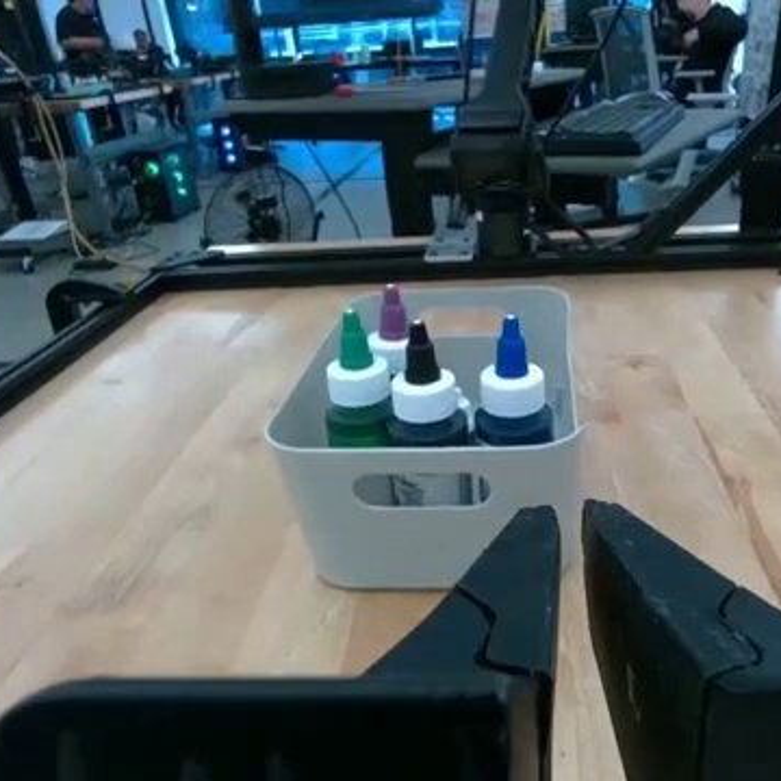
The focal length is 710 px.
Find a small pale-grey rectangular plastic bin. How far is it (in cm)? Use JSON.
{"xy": [382, 545], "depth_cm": 30.6}
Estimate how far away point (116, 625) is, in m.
0.319
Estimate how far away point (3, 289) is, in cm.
359.5
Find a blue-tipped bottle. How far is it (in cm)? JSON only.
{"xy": [517, 413], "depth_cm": 29.4}
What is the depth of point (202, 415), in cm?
49.8
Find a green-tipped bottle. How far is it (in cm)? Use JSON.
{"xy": [356, 372], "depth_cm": 30.3}
